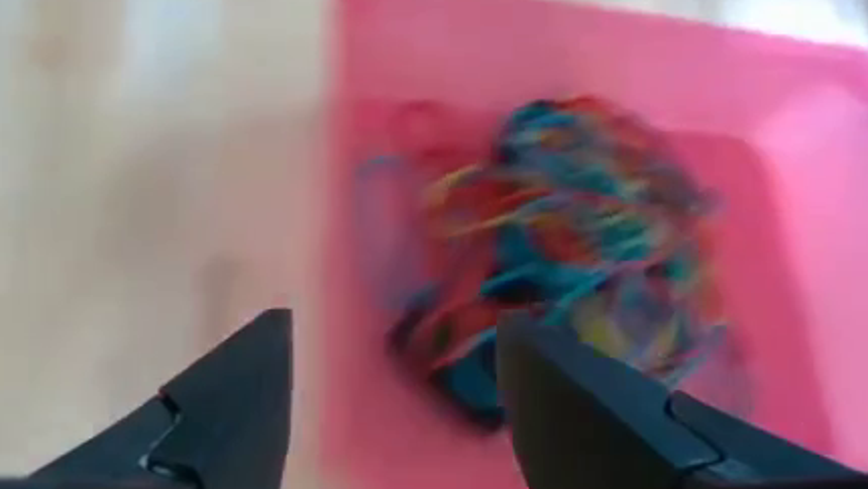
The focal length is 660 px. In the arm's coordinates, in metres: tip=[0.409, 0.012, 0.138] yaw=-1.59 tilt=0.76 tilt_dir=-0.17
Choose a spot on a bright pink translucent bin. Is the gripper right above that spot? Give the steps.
Bright pink translucent bin: pixel (856, 285)
Where the gripper would land: (317, 431)
Error right in the image ~ 0.238 m
Error up in the image ~ 0.065 m
Image right, in the arm's axes = (cos(yaw), sin(yaw)) = (cos(-1.59), sin(-1.59)) = (-0.019, -1.000)
Image up, in the arm's axes = (-sin(yaw), cos(yaw)) = (1.000, -0.019)
Move = error right * image right + error up * image up = 0.238 * (-0.019, -1.000) + 0.065 * (1.000, -0.019) = (0.060, -0.239) m
Target = tip + move = (0.409, 0.012) + (0.060, -0.239) = (0.469, -0.227) m
Length of the move = sqrt(0.060**2 + (-0.239)**2) = 0.246 m
Lined up (within 0.02 m)? 0.246 >= 0.02, so no
